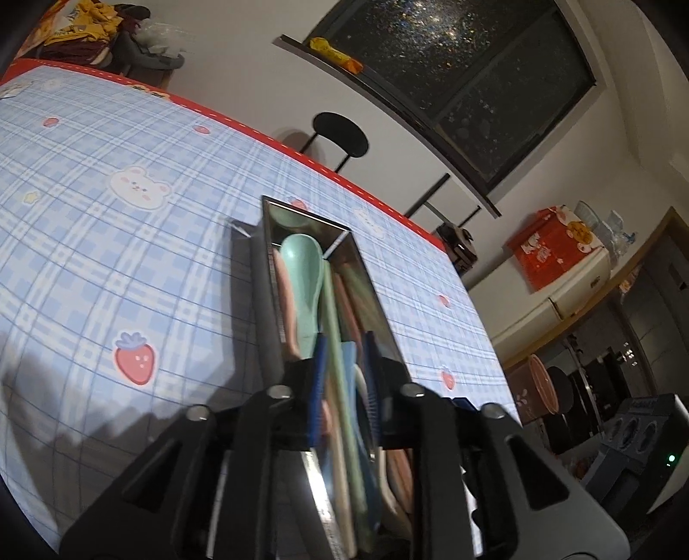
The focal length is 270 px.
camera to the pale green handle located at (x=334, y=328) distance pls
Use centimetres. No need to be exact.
around 19 cm

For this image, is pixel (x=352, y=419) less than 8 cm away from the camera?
no

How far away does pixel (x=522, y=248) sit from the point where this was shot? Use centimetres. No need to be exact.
around 149 cm

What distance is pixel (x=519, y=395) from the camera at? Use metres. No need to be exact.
around 0.71 m

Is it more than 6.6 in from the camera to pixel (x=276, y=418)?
no

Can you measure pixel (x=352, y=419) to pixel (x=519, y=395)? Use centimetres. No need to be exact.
around 89 cm

